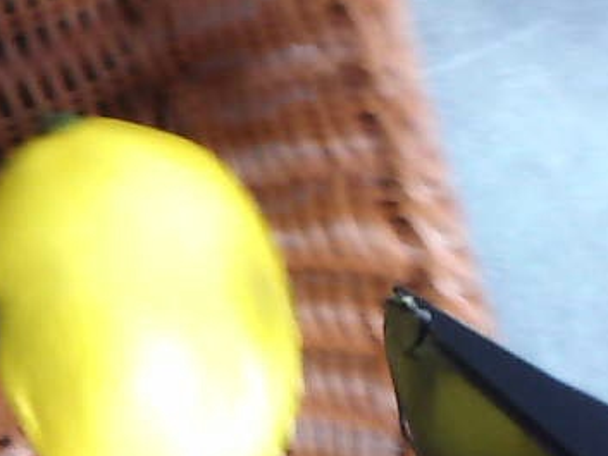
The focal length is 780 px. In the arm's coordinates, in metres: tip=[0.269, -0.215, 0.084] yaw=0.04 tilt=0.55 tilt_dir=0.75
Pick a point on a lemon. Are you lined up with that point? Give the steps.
Lemon: pixel (143, 324)
Going straight down, the gripper lands at: (181, 337)
Offset right in the image ~ -0.006 m
Offset up in the image ~ 0.002 m
Image right, in the arm's axes = (cos(yaw), sin(yaw)) = (cos(0.04), sin(0.04)) = (0.999, 0.040)
Image up, in the arm's axes = (-sin(yaw), cos(yaw)) = (-0.040, 0.999)
Move = offset right * image right + offset up * image up = -0.006 * (0.999, 0.040) + 0.002 * (-0.040, 0.999) = (-0.006, 0.002) m
Target = tip + move = (0.269, -0.215) + (-0.006, 0.002) = (0.263, -0.213) m
Distance to move = sqrt((-0.006)**2 + 0.002**2) = 0.006 m
Lined up (within 0.02 m)? 0.006 < 0.02, so yes
